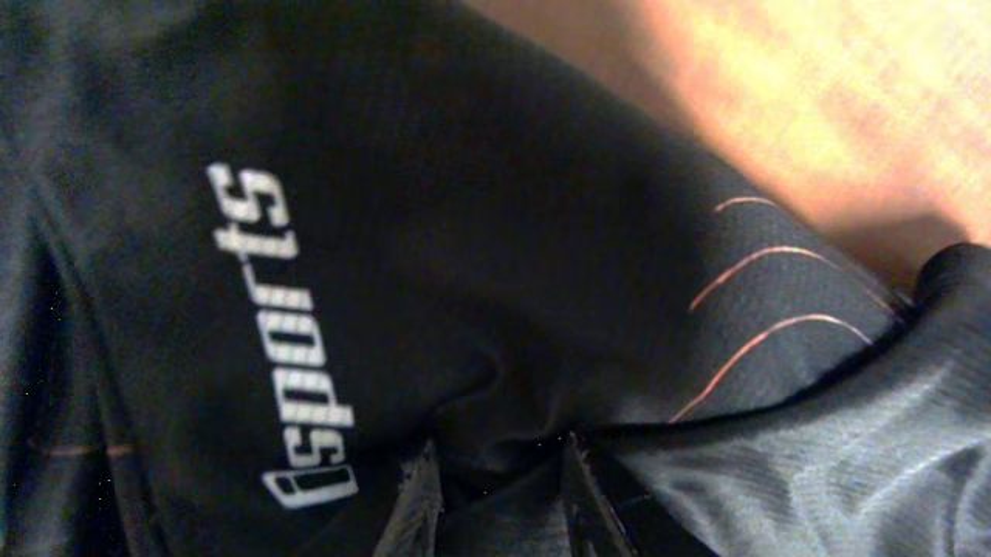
* **the fabric at pixel <380, 265> side-to-side offset from the gripper axis:** 2 centimetres to the left
* **the fabric at pixel <380, 265> vertical displacement from TCP boresight, wrist camera:** 3 centimetres up
